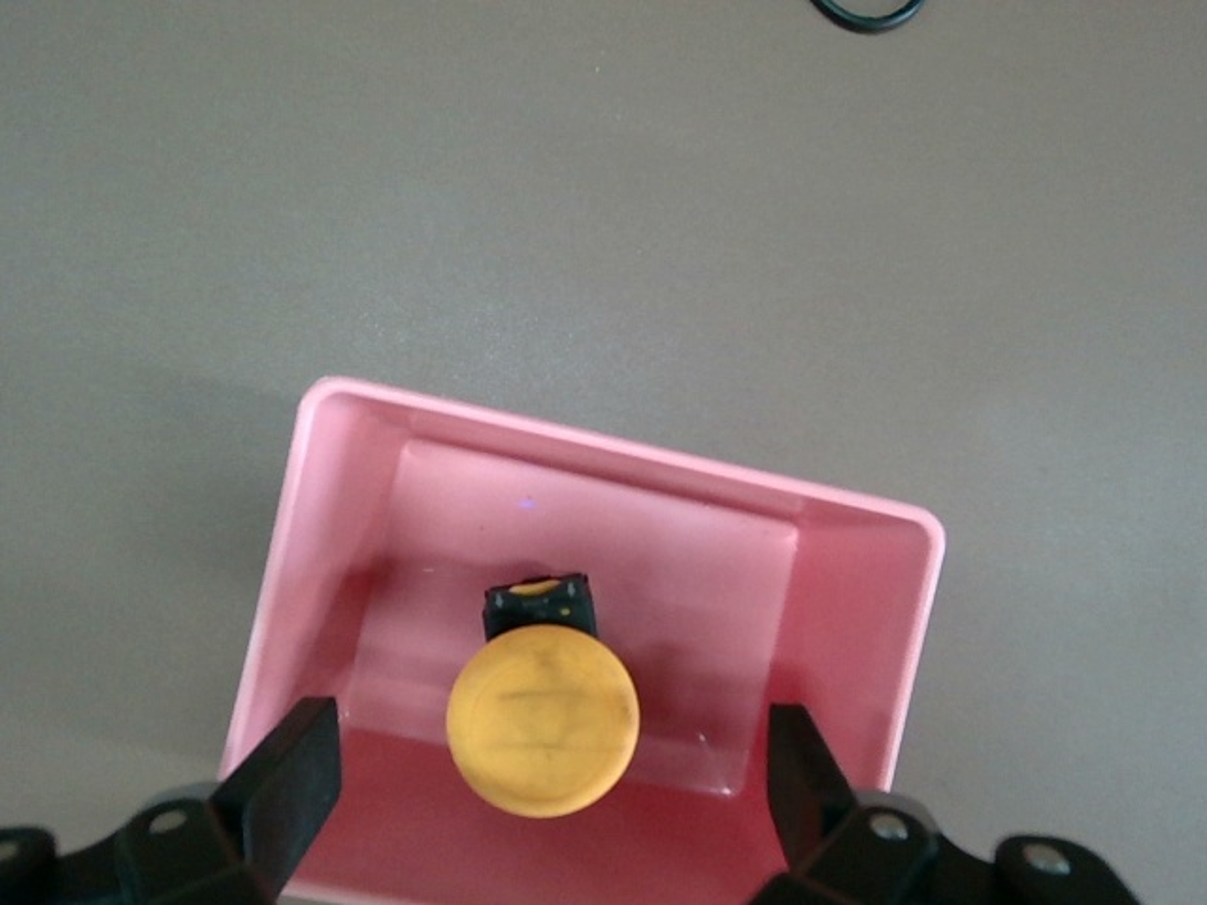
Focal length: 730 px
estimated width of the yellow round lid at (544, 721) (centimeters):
4
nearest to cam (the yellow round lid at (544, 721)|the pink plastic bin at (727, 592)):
yellow round lid
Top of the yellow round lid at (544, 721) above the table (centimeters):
8
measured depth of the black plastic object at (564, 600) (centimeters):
19
